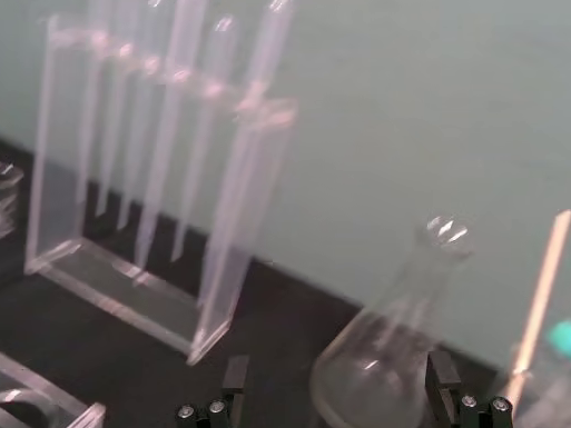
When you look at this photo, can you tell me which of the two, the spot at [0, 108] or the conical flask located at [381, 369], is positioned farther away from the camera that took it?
The spot at [0, 108]
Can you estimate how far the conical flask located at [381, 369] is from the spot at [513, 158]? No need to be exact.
16 inches
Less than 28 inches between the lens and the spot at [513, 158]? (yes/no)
Yes
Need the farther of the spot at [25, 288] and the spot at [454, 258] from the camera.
The spot at [25, 288]
